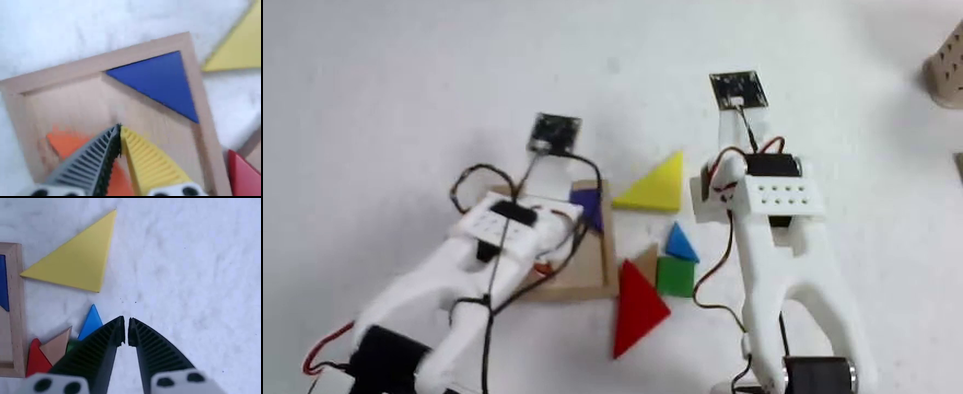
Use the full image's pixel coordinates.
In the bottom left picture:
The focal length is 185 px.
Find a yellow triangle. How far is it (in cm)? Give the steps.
Location: (77, 263)
Endpoints: (67, 241), (100, 289)
Span in pixels = √((100 − 67)² + (289 − 241)²) = 58 px
True span ≈ 4.7 cm
Distance = focal length × true span ÷ span in pixels = 185 × 4.7 ÷ 58 = 15.0 cm
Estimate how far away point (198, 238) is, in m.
0.158
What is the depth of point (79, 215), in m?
0.156
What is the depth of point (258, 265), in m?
0.161
